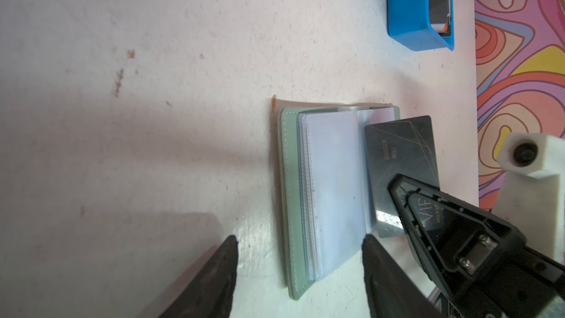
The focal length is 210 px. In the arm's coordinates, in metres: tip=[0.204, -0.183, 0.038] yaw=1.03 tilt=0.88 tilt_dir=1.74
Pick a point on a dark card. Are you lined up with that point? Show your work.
Dark card: at (399, 142)
Where the gripper would land if it went straight down: (262, 230)
Error right in the image ≈ 0.105 m
Error up in the image ≈ 0.046 m
Image right, in the arm's axes = (cos(yaw), sin(yaw)) = (cos(1.03), sin(1.03)) = (0.515, 0.857)
Image up, in the arm's axes = (-sin(yaw), cos(yaw)) = (-0.857, 0.515)
Move = error right * image right + error up * image up = 0.105 * (0.515, 0.857) + 0.046 * (-0.857, 0.515) = (0.015, 0.114) m
Target = tip + move = (0.204, -0.183) + (0.015, 0.114) = (0.219, -0.069) m
Length of the move = sqrt(0.015^2 + 0.114^2) = 0.115 m
Lined up (within 0.02 m)? 0.115 >= 0.02, so no
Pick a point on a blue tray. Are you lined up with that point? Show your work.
Blue tray: at (409, 27)
Where the gripper would land if it went straight down: (262, 230)
Error right in the image ≈ 0.147 m
Error up in the image ≈ 0.149 m
Image right, in the arm's axes = (cos(yaw), sin(yaw)) = (cos(1.03), sin(1.03)) = (0.515, 0.857)
Image up, in the arm's axes = (-sin(yaw), cos(yaw)) = (-0.857, 0.515)
Move = error right * image right + error up * image up = 0.147 * (0.515, 0.857) + 0.149 * (-0.857, 0.515) = (-0.052, 0.203) m
Target = tip + move = (0.204, -0.183) + (-0.052, 0.203) = (0.152, 0.020) m
Length of the move = sqrt((-0.052)^2 + 0.203^2) = 0.210 m
Lined up (within 0.02 m)? 0.210 >= 0.02, so no
